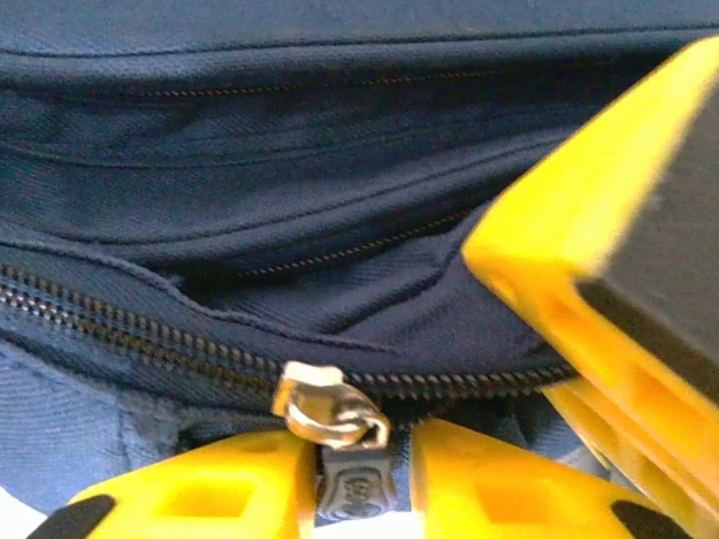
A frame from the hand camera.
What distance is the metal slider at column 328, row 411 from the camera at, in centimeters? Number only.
7.1
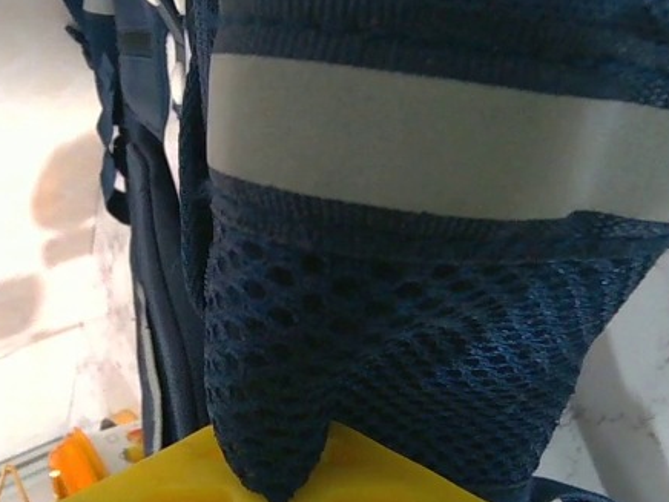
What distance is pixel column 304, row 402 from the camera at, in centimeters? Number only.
6.9
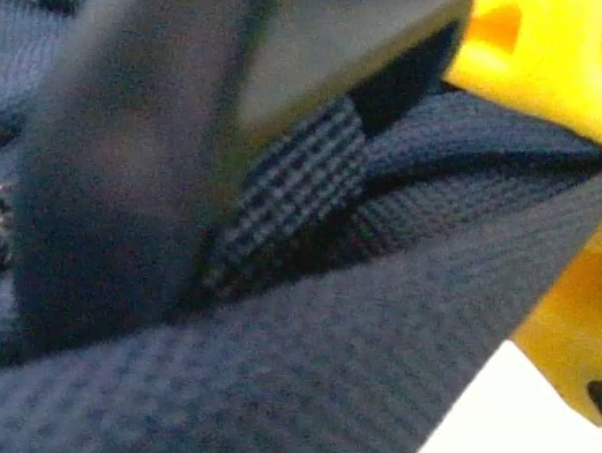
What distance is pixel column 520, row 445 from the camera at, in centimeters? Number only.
27.5
